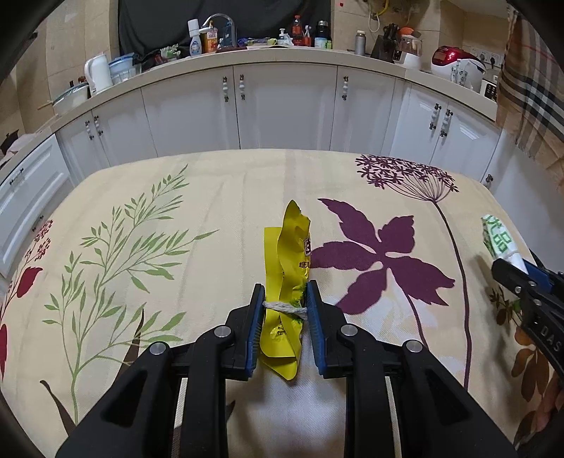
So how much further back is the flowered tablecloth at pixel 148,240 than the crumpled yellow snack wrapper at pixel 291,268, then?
I'd say 0.062 metres.
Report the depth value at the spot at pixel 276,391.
Close to 0.097 metres.
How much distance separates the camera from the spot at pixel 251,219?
Somewhere near 0.188 metres.
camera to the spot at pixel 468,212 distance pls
Around 0.201 metres.
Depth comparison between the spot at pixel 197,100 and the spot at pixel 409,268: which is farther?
the spot at pixel 197,100
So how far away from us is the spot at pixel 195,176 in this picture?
Around 0.241 metres.
